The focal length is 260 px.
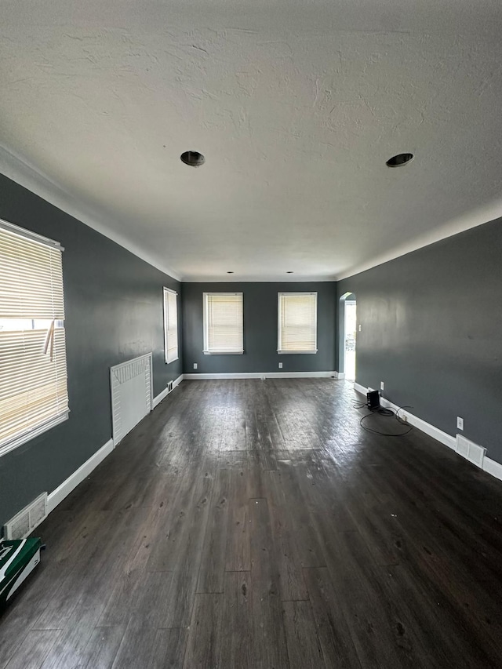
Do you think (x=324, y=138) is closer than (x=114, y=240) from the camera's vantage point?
Yes

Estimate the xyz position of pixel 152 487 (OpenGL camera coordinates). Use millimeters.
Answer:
(-844, -1311, -2213)

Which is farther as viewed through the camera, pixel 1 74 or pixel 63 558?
pixel 63 558

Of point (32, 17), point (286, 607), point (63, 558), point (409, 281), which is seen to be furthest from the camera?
point (409, 281)

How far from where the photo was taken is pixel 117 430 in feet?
9.69

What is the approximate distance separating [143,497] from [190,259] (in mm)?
3433

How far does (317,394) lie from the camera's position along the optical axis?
509 cm

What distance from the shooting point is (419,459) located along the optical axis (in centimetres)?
263

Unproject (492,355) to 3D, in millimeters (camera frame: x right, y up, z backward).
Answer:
(2231, -196, -2389)

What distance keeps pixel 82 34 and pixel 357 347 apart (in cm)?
536

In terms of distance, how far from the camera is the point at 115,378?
9.62 ft

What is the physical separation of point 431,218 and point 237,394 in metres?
4.00

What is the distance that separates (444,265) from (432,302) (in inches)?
17.2

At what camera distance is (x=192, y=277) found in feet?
19.9

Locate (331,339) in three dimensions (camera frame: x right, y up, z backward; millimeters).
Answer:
(2030, -119, -6520)

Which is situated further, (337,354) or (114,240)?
(337,354)

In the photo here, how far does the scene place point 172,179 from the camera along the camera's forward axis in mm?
1816

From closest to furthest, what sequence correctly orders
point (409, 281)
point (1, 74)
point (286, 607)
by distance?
point (1, 74)
point (286, 607)
point (409, 281)

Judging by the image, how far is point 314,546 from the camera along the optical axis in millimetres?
1615

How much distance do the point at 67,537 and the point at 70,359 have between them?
1.25 m

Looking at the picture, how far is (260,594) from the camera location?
52.1 inches

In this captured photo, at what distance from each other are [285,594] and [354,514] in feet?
2.66

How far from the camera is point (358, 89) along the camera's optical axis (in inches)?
43.4
